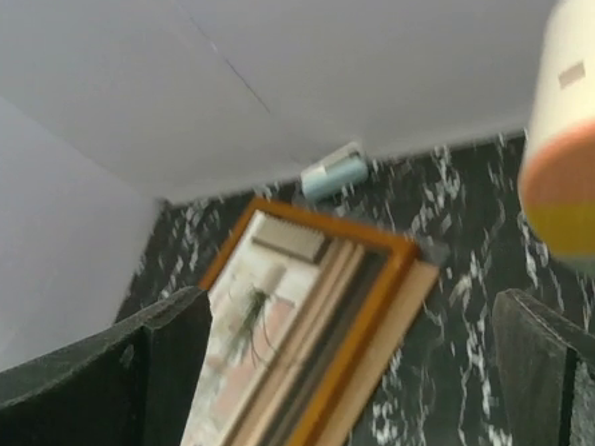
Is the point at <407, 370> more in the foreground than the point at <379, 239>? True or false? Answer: true
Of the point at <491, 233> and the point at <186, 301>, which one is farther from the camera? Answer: point at <491, 233>
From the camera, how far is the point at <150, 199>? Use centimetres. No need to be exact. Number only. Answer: 118
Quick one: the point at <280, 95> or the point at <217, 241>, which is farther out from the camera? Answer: point at <217, 241>
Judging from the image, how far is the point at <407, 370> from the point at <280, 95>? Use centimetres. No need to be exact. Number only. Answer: 42
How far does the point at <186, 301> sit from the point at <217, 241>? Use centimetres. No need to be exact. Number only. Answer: 85
